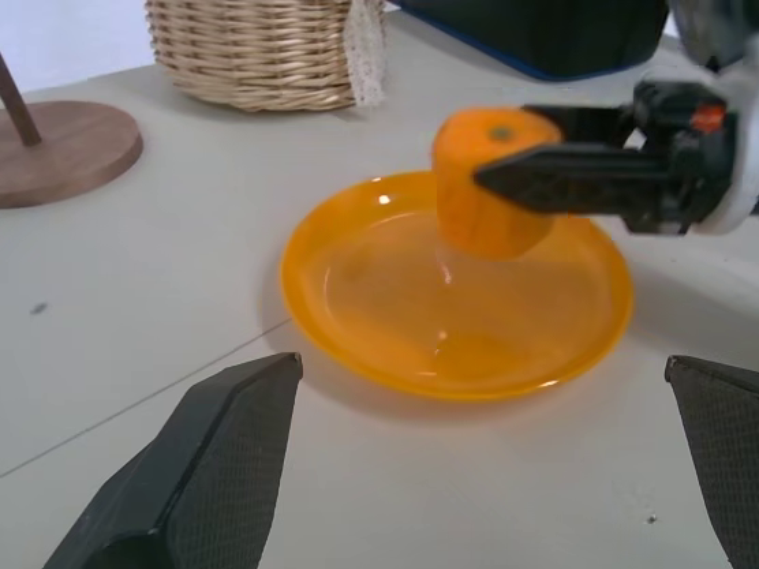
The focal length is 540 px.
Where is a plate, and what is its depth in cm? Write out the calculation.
Pixel: (341, 280)
Edge pixels: (289, 243), (616, 344)
Span in pixels = √((616 - 289)² + (344 - 243)²) = 342 px
Real span ≈ 17.9 cm
Depth = focal length × real span / span in pixels = 540 × 17.9 / 342 = 28.3 cm
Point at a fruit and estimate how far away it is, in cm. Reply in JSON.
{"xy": [474, 219], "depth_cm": 23.9}
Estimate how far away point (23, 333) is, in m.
0.264
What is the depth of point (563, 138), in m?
0.259
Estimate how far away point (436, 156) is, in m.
0.233
